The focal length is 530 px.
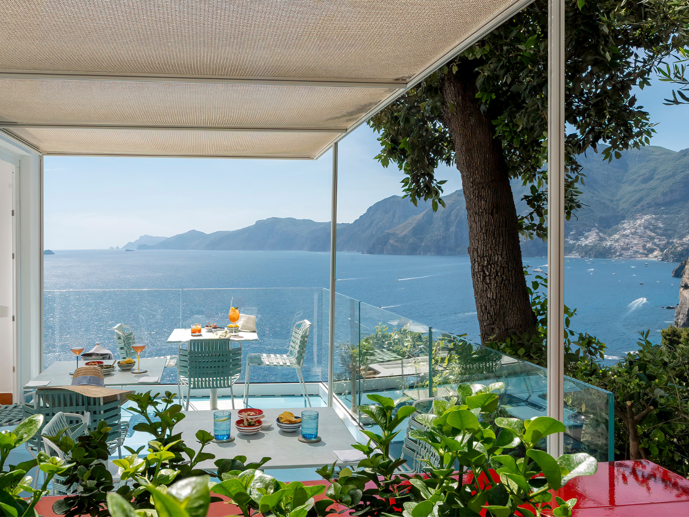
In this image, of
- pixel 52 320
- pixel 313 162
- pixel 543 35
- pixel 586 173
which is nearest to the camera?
pixel 543 35

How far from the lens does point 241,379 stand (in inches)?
259

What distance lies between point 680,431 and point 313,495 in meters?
2.69

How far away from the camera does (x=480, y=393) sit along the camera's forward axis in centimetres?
52

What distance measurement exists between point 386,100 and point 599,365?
6.46ft

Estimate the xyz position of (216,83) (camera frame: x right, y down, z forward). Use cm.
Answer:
(-51, -70, 212)

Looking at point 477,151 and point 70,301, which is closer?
point 477,151

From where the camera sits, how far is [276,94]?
2.40 m

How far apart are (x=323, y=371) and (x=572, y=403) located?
4.46m

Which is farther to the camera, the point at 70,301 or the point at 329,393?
the point at 70,301

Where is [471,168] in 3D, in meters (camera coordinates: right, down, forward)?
(0.92, -0.65, 3.81)

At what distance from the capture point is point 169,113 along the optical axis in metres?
2.79

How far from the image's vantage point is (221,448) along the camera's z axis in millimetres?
2242

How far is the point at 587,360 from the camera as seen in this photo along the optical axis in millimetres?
3201

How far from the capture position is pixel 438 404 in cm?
57

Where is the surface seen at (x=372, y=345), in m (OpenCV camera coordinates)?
(0.21, 0.65, 3.98)

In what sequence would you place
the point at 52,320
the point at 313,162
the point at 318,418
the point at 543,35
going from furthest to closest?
the point at 313,162 → the point at 52,320 → the point at 543,35 → the point at 318,418

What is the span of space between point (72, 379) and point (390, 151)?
3339 millimetres

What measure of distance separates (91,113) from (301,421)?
1.90 metres

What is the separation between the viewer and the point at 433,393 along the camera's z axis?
119 inches

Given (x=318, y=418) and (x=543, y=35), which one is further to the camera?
(x=543, y=35)

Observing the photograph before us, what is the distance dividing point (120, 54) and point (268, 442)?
168 cm

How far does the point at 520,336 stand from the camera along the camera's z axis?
3.50m
